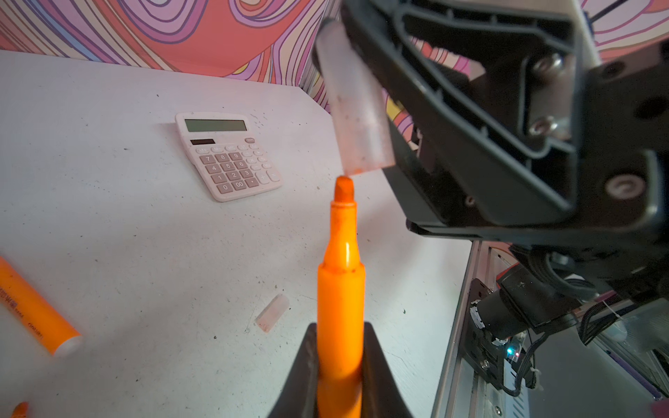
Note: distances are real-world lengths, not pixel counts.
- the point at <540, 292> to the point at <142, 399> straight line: 44.8 cm
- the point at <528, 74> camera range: 7.5 cm
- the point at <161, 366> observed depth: 19.0 cm
